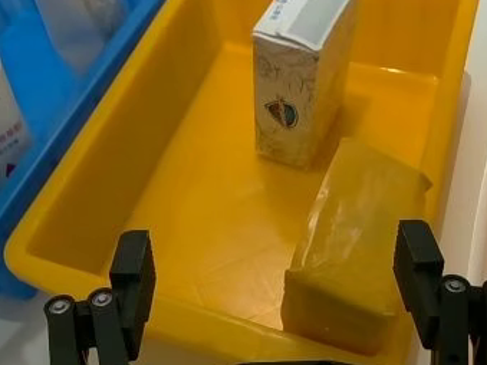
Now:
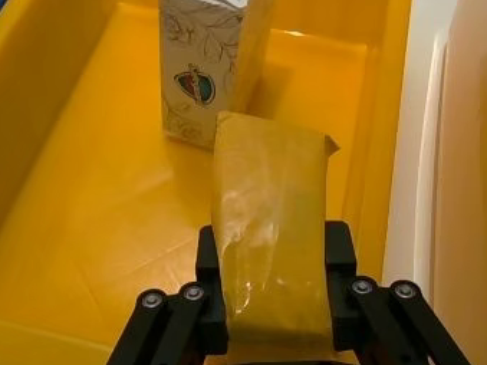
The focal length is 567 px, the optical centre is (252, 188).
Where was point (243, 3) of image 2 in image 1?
[319, 47]
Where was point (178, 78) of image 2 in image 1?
[268, 106]
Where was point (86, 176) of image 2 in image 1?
[192, 187]
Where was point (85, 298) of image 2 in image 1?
[186, 284]
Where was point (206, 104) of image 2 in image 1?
[290, 127]
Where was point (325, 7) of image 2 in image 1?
[400, 45]
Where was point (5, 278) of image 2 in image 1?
hidden
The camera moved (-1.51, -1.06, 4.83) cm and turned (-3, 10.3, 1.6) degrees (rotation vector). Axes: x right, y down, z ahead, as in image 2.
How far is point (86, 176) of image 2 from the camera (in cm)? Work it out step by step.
Same point in image 1: (192, 187)
Lens distortion: small
Without the rotation = (192, 187) rotated by (3, -10.3, -1.6) degrees = (85, 160)
Disparity in y = 160 - 176 = -16 px
Pixels from centre = 160 - 188 = -28 px
Depth = (focal length * move down - pixels from centre * move ahead) / disparity = (567 * (-1.06) - (-28) * 4.83) / (-16) = (-601.02 - (-135.24)) / (-16) = -465.78 / (-16) = 29.1 cm
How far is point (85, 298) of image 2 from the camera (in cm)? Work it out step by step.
Same point in image 1: (186, 284)
Lens distortion: small
Without the rotation = (186, 284) rotated by (3, -10.3, -1.6) degrees = (83, 260)
Disparity in y = 260 - 298 = -38 px
Pixels from centre = 260 - 188 = 72 px
Depth = (focal length * move down - pixels from centre * move ahead) / disparity = (567 * (-1.06) - 72 * 4.83) / (-38) = (-601.02 - 347.76) / (-38) = -948.78 / (-38) = 25.0 cm
